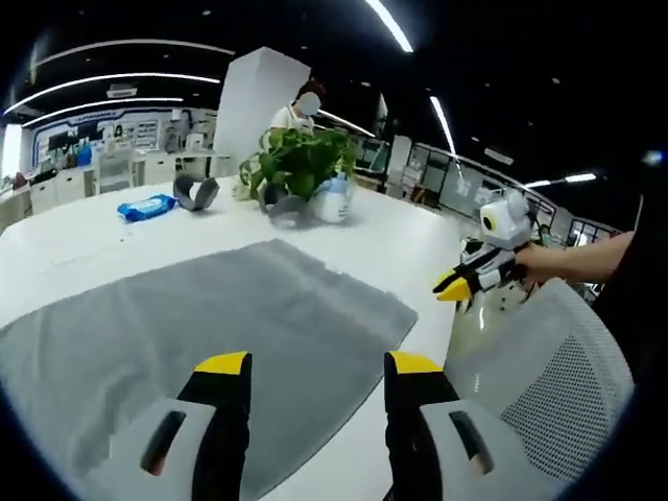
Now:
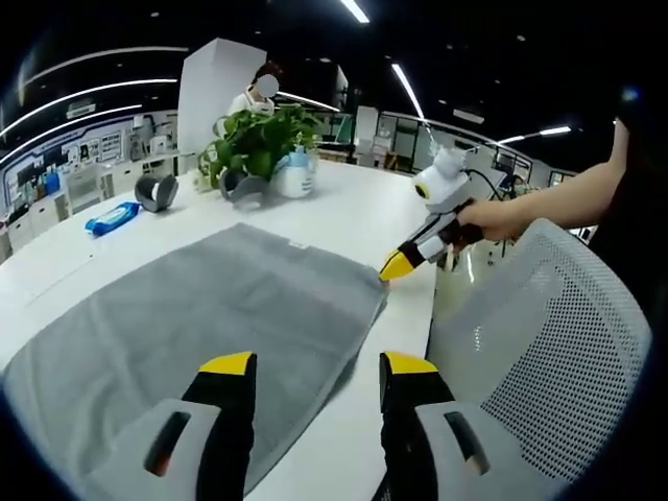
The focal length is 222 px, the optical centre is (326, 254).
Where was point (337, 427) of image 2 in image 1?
[361, 439]
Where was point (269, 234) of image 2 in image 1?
[306, 254]
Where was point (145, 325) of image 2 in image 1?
[179, 321]
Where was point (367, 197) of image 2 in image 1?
[398, 230]
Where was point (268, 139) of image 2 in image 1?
[314, 161]
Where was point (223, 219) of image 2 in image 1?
[260, 232]
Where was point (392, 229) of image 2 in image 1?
[419, 263]
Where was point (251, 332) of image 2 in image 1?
[288, 345]
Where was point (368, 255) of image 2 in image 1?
[396, 287]
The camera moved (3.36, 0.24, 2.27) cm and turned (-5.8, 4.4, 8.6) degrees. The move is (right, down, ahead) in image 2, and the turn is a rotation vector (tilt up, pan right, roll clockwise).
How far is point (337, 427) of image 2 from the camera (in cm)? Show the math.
Match in image 1: (361, 439)
Lens distortion: too large to triangulate
Estimated depth ≈ 14.0 cm
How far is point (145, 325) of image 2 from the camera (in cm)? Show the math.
Match in image 1: (179, 321)
Lens distortion: too large to triangulate
Estimated depth ≈ 18.6 cm
